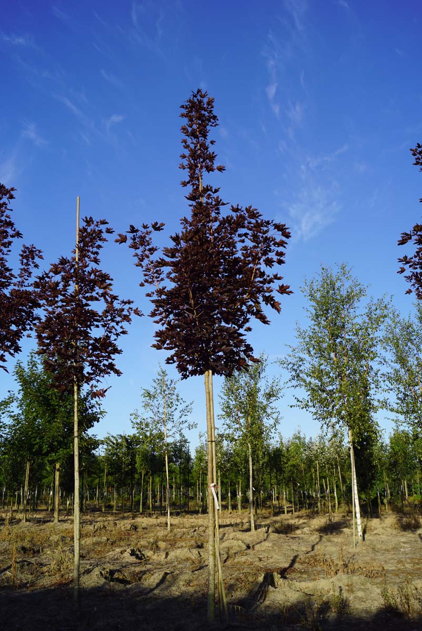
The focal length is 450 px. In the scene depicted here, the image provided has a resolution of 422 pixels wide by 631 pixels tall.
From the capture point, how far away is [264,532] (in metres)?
28.0

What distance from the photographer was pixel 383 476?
191 ft

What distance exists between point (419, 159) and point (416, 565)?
1544 centimetres

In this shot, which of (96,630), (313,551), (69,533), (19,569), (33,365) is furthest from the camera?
(33,365)

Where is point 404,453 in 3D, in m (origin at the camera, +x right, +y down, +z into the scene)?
(20.87, 14.90, 48.06)

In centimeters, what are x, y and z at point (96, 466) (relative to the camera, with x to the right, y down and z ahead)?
(-1265, 1672, 4922)

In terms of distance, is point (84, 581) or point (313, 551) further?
point (313, 551)

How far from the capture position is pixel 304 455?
51.6 metres

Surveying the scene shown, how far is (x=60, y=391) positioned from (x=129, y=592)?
6.71 m

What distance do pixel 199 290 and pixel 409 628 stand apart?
939 centimetres

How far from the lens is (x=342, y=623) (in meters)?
10.9

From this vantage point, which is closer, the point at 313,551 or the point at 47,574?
the point at 47,574

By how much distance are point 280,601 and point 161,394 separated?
21682 mm

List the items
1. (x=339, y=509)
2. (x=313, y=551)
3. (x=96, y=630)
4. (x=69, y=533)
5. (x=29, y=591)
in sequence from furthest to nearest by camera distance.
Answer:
(x=339, y=509) > (x=69, y=533) > (x=313, y=551) > (x=29, y=591) > (x=96, y=630)

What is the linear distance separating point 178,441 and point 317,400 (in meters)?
15.7

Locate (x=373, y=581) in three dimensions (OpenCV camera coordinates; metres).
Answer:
(5.24, 8.56, 14.33)

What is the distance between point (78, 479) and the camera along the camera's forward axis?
40.6 feet

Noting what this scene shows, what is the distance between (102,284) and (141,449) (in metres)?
35.7

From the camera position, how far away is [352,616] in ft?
37.1

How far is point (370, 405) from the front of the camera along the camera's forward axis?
83.5 ft

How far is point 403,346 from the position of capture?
27.8 metres

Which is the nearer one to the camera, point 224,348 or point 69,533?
point 224,348

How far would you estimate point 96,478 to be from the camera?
2516 inches
